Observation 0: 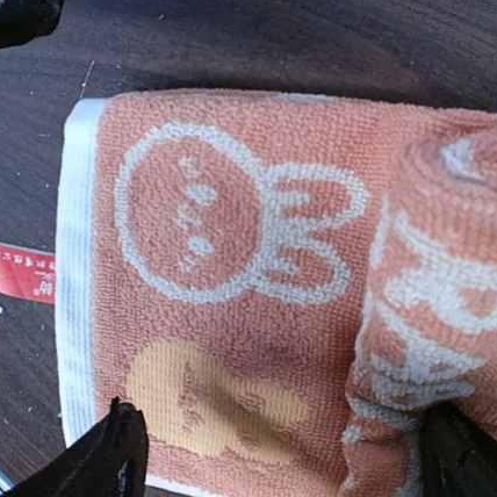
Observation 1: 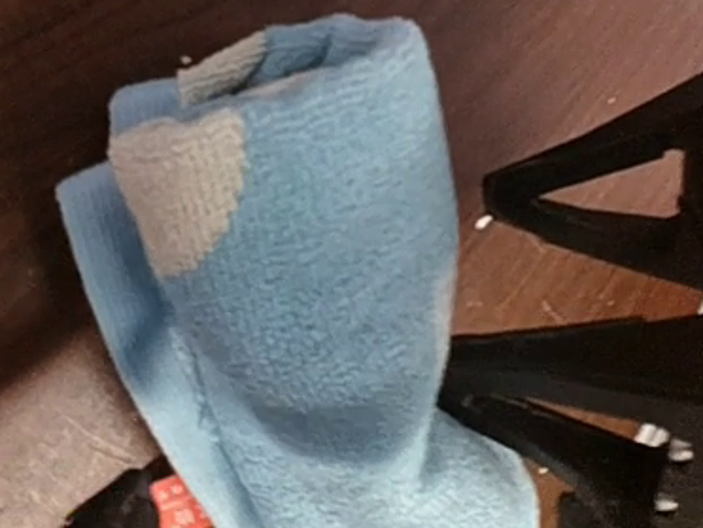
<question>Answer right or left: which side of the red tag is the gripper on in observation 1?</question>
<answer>right</answer>
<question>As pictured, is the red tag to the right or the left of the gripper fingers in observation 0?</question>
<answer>left</answer>
